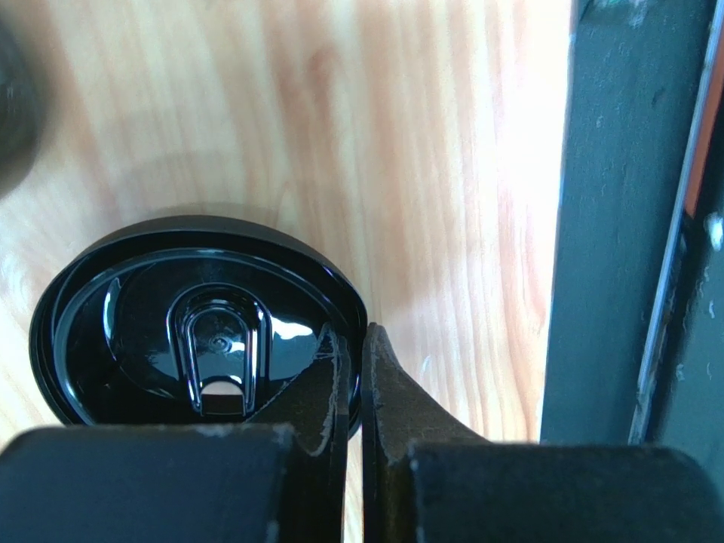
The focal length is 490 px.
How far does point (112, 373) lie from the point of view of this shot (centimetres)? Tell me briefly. Approximately 14.5 centimetres.
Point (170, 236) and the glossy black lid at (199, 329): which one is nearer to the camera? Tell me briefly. Point (170, 236) is closer.
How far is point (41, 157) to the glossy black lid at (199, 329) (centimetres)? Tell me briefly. Looks like 6.6 centimetres.
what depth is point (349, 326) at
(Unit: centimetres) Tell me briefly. Roughly 13.4 centimetres from the viewpoint.
